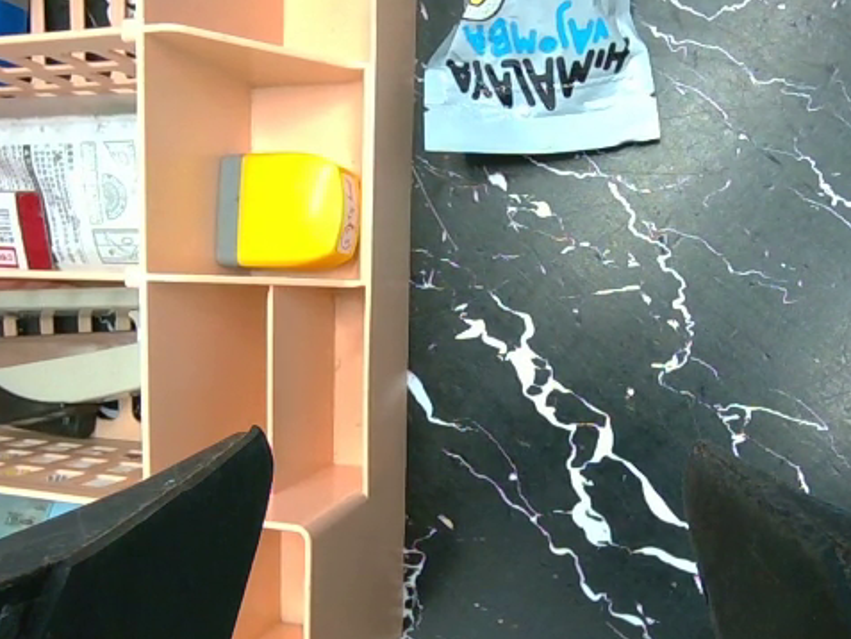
Straight-line range from the fingertips to the pale blue packet at x=543, y=70: 17.4 centimeters.
